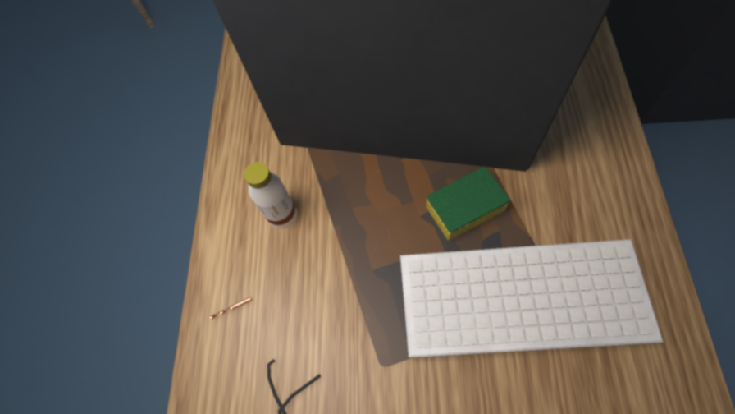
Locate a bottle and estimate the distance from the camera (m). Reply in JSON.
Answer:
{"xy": [270, 195], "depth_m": 0.563}

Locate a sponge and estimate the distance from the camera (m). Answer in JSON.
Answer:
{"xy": [467, 203], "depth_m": 0.605}

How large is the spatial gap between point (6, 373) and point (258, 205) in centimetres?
115.1

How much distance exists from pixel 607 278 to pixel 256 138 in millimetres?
539

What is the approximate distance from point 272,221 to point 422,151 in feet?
0.770

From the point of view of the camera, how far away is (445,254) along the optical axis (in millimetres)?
598

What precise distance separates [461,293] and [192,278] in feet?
1.203

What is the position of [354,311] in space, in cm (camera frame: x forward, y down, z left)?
(59.1, 13.7, 1.7)

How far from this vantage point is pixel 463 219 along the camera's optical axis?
0.596 m

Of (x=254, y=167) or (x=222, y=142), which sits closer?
(x=254, y=167)

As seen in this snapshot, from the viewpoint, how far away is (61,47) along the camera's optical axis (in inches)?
68.15

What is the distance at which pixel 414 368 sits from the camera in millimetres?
557

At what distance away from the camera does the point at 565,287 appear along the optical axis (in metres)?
0.565

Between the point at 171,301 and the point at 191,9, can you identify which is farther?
the point at 191,9

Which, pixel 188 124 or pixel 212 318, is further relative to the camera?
pixel 188 124

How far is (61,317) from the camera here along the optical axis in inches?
50.42

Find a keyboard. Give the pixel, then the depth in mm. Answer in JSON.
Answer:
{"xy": [527, 299], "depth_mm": 563}

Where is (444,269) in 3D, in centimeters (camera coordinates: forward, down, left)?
(58.7, 8.0, -10.0)

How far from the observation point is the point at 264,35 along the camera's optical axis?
495 mm

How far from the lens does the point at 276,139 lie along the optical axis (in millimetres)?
714
